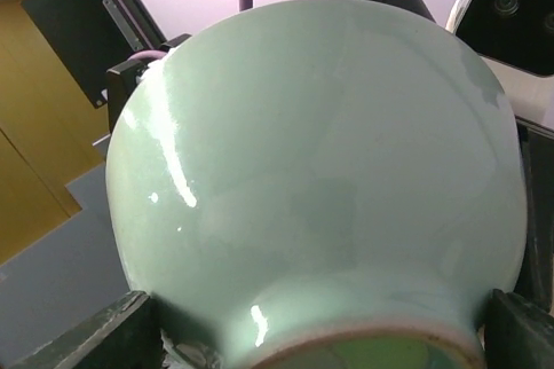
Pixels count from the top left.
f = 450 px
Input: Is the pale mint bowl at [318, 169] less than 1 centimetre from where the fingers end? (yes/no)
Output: no
